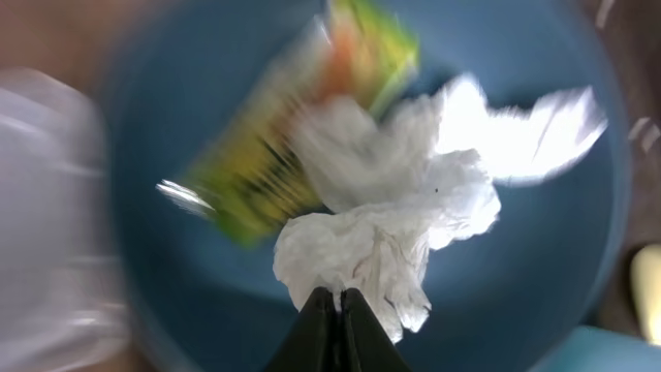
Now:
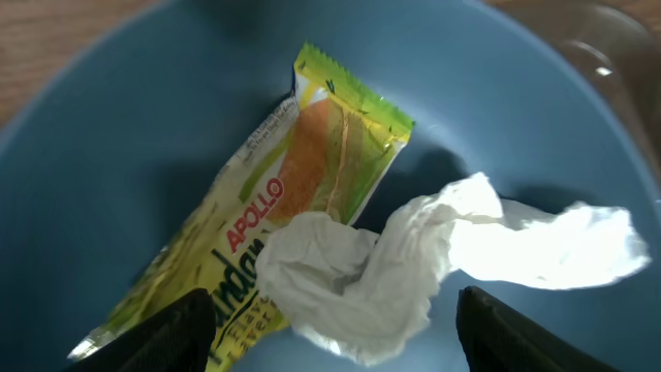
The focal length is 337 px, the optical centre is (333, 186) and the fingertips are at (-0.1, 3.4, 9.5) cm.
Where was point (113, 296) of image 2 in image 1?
[193, 151]
